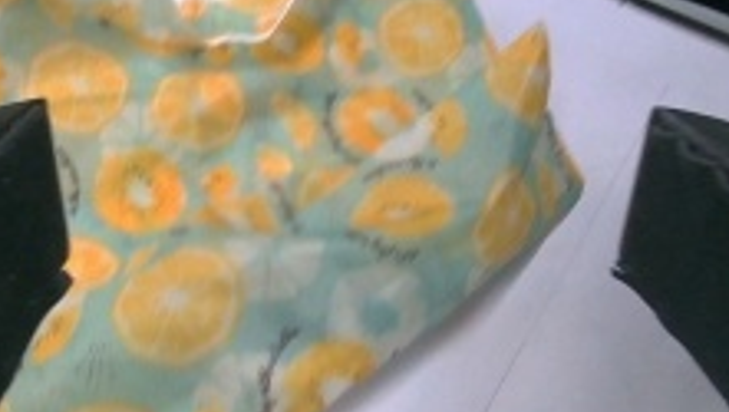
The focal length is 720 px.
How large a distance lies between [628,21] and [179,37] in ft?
0.99

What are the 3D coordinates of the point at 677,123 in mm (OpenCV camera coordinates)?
(40, -11, 96)

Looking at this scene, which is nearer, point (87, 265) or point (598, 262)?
point (87, 265)

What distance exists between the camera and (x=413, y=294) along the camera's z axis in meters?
0.30

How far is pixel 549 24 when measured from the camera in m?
0.49

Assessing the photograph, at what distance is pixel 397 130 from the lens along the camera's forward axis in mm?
385

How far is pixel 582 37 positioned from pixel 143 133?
0.29 meters

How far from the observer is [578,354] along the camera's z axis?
0.34 meters

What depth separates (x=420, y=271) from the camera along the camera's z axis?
306 mm

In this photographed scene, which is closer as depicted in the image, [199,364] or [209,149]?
[199,364]

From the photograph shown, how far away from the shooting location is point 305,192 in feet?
1.17

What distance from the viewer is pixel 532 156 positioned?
342 mm

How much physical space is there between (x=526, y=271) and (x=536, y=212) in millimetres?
33

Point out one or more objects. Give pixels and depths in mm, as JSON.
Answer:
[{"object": "cloth", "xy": [258, 182], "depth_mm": 369}]

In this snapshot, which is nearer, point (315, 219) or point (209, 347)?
point (209, 347)

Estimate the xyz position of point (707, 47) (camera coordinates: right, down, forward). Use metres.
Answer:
(0.223, -0.104, 0.491)

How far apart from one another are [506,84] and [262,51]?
0.451 feet

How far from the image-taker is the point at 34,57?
1.139 feet
